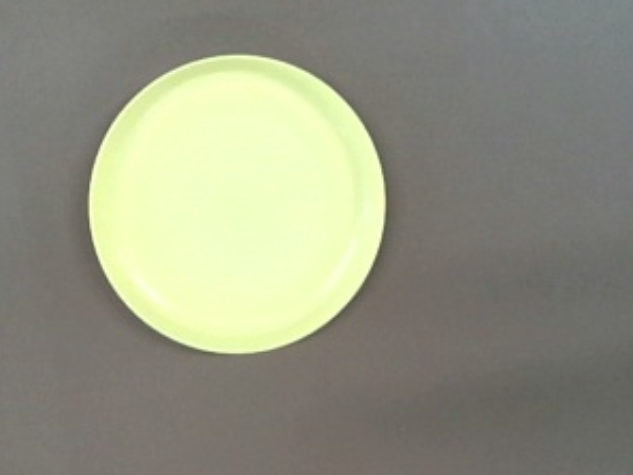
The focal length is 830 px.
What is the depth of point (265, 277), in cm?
53.7
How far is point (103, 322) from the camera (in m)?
0.55
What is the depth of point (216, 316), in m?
0.54
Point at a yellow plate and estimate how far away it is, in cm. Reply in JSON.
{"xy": [235, 199], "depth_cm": 52.4}
